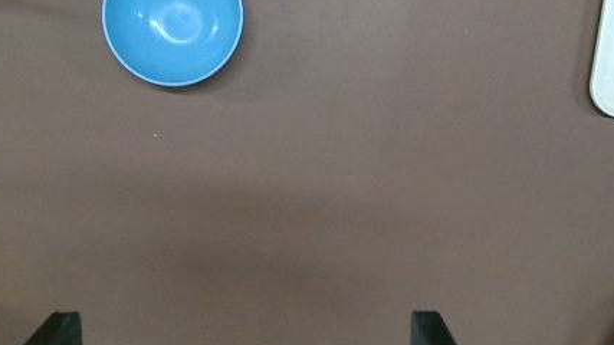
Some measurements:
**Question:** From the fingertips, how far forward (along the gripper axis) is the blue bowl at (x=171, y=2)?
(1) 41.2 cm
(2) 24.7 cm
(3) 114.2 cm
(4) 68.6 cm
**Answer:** (1) 41.2 cm

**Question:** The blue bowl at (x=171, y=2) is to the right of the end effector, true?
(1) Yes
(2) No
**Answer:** (2) No

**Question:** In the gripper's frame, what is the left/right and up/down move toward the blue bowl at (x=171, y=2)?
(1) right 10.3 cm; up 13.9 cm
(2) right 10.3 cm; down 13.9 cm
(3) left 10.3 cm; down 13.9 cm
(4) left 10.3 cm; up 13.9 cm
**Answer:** (4) left 10.3 cm; up 13.9 cm

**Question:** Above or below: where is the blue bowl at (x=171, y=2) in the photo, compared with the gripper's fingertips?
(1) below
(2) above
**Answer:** (2) above

